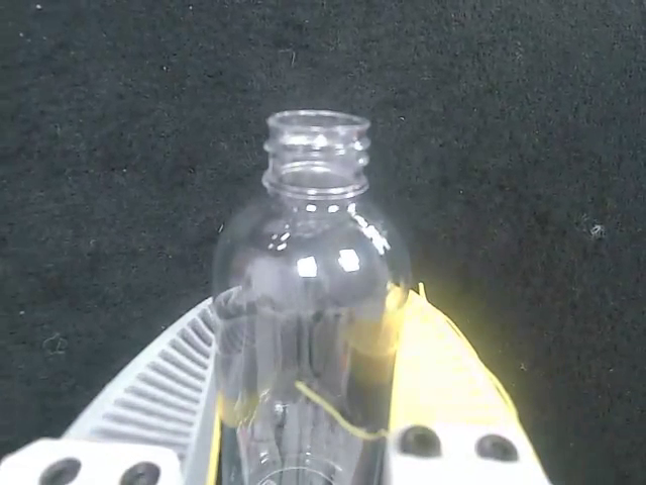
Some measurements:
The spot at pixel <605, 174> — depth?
Roughly 9.6 inches.
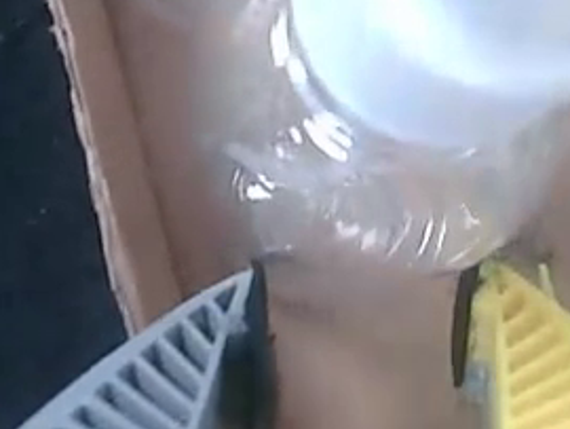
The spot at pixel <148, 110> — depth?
Roughly 7.4 inches.
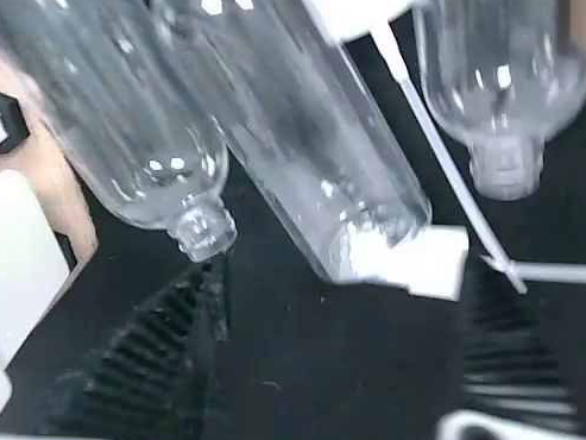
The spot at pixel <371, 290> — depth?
Roughly 8.2 inches.
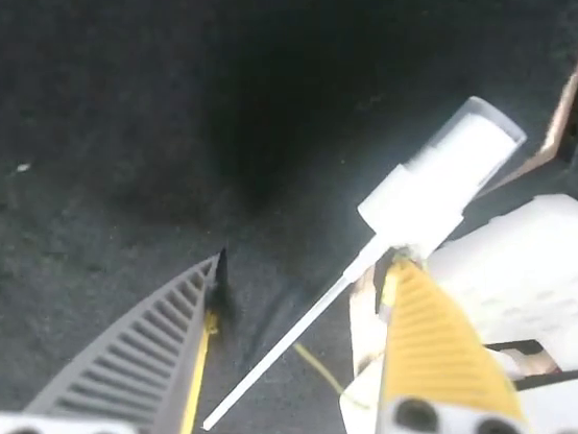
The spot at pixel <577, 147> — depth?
Roughly 5.8 inches.
